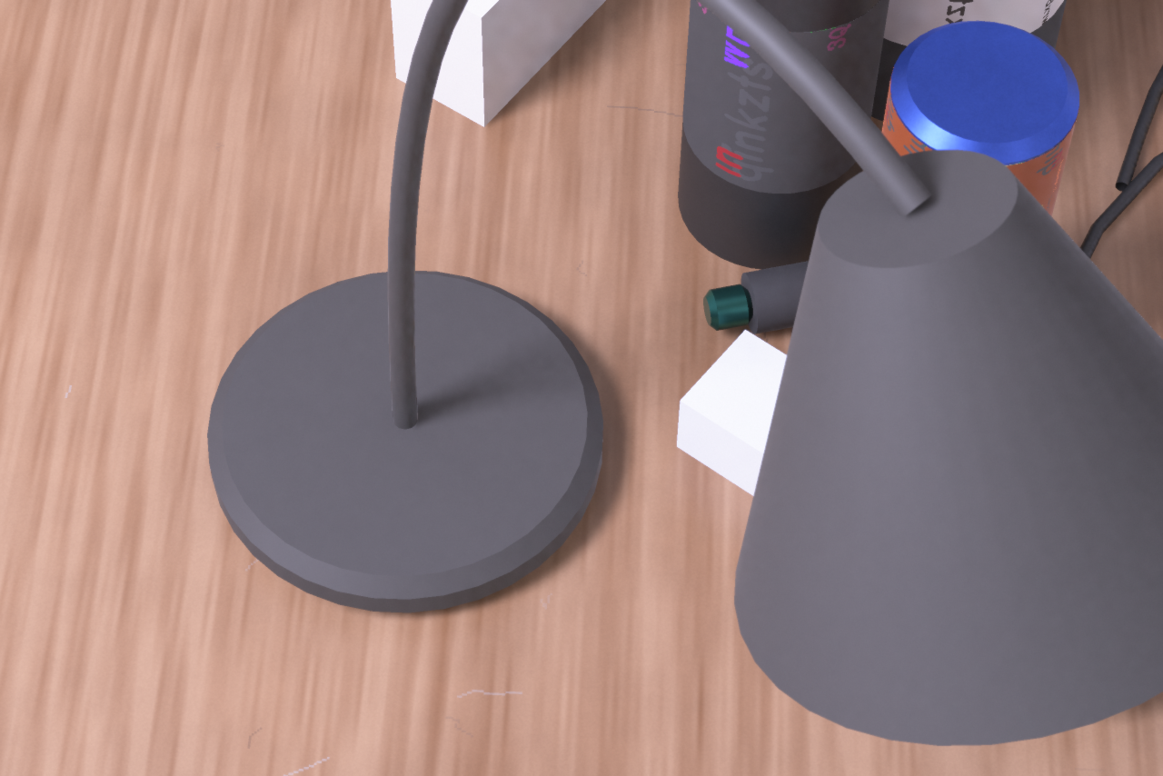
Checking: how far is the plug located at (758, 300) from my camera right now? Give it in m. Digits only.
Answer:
0.83
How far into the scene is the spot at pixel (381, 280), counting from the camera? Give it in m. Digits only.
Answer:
0.84
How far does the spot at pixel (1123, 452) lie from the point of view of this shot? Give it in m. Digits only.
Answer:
0.52
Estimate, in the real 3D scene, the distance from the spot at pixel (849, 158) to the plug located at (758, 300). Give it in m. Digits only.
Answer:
0.05
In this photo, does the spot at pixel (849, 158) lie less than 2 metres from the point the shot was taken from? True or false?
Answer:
true
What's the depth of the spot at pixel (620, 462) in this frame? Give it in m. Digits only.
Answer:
0.82
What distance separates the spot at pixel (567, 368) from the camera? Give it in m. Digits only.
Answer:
0.82
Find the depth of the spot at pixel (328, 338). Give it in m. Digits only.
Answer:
0.82
